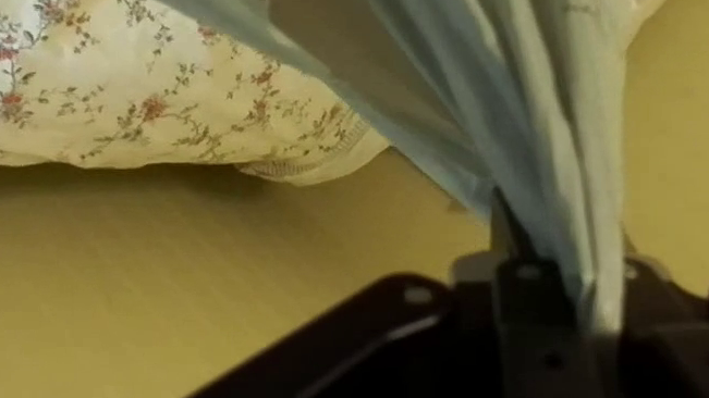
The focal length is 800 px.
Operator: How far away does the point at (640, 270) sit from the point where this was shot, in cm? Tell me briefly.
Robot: The camera is separated from the point at (640, 270) by 12.8 centimeters.
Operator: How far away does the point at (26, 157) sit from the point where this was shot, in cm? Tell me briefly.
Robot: The camera is separated from the point at (26, 157) by 85.9 centimeters.
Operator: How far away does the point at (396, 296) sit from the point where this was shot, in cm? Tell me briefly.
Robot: The camera is separated from the point at (396, 296) by 12.0 centimeters.
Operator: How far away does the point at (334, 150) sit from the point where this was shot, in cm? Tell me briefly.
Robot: The camera is separated from the point at (334, 150) by 123.4 centimeters.
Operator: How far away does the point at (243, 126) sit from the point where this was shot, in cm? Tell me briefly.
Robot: The camera is separated from the point at (243, 126) by 102.8 centimeters.
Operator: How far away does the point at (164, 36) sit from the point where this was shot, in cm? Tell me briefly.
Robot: The camera is separated from the point at (164, 36) by 81.9 centimeters.
